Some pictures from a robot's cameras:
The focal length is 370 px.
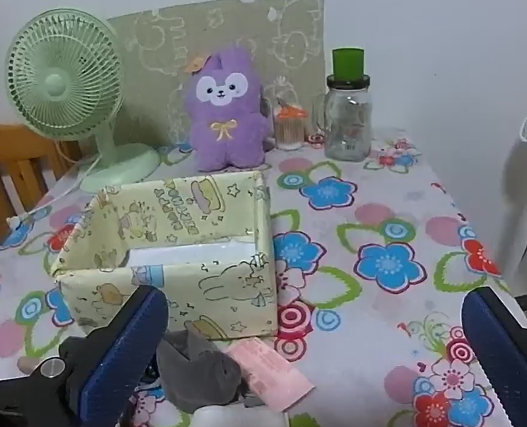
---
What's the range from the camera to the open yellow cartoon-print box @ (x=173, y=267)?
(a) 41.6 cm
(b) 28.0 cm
b
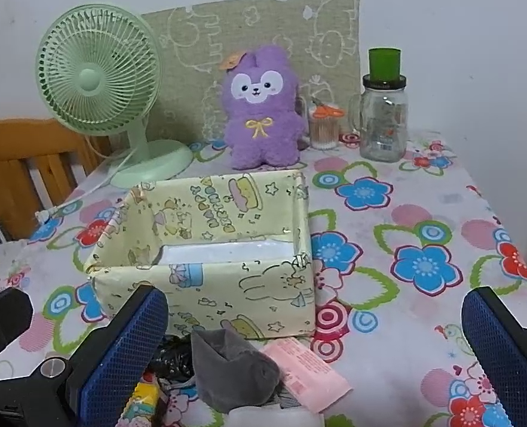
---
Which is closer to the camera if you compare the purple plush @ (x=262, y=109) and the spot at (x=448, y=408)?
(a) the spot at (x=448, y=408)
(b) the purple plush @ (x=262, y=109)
a
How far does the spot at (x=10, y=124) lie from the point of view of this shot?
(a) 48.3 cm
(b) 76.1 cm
b
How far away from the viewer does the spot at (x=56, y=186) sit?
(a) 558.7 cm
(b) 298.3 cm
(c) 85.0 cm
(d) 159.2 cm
c
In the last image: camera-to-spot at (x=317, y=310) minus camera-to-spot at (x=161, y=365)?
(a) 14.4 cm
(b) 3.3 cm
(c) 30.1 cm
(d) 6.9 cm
d
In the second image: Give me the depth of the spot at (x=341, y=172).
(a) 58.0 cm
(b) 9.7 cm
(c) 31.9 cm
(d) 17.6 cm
a
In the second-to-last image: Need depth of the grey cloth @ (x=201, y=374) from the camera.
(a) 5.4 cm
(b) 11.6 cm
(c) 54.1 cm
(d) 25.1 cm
d
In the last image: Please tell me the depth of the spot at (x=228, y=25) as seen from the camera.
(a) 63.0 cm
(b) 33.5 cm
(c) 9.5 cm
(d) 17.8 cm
a
